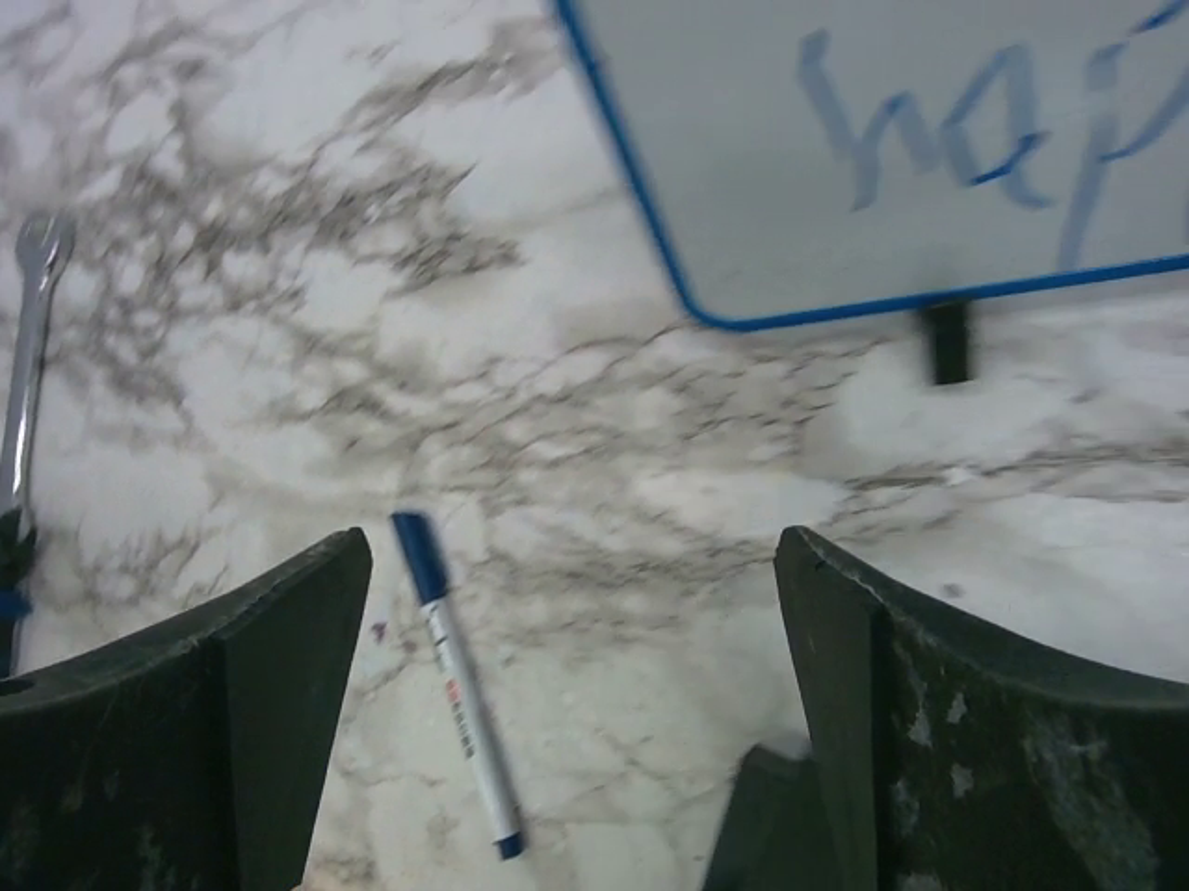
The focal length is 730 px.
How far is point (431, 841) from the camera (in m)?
0.29
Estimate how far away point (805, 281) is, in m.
0.23
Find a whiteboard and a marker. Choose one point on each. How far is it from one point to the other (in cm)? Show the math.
Whiteboard: pixel (836, 158), depth ≈ 18.8 cm
Marker: pixel (415, 533), depth ≈ 30.7 cm
Gap across the image ≈ 17.8 cm
Depth gap = 30.7 - 18.8 = 11.9 cm
Distance = √(gap across the image² + depth gap²) = √(17.8² + 11.9²) = 21.4 cm
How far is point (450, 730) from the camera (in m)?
0.29
